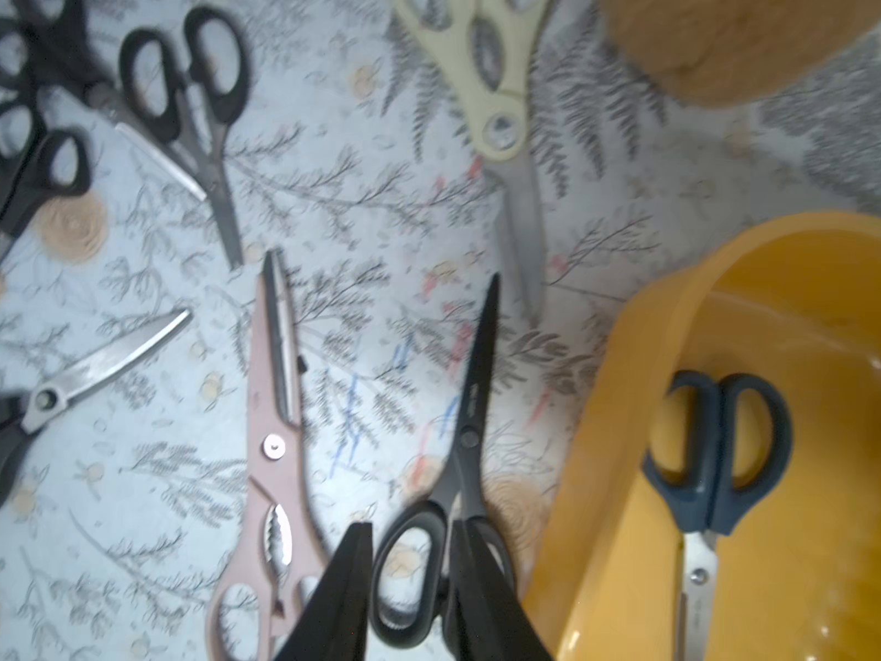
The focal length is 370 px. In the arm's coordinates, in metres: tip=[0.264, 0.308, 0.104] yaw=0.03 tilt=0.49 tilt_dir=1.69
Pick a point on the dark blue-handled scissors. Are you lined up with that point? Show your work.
Dark blue-handled scissors: pixel (707, 503)
Spot straight below the gripper: (420, 442)
Offset right in the picture ≈ 0.130 m
Offset up in the picture ≈ -0.021 m
Picture right, in the arm's axes = (cos(yaw), sin(yaw)) = (cos(0.03), sin(0.03)) = (1.000, 0.030)
Picture up, in the arm's axes = (-sin(yaw), cos(yaw)) = (-0.030, 1.000)
Move = offset right × picture right + offset up × picture up = 0.130 × (1.000, 0.030) + (-0.021) × (-0.030, 1.000) = (0.131, -0.017) m
Goal = tip + move = (0.264, 0.308) + (0.131, -0.017) = (0.395, 0.291) m
Length of the move = √(0.131² + (-0.017)²) = 0.132 m
Lined up (within 0.02 m)? 0.132 ≥ 0.02, so no
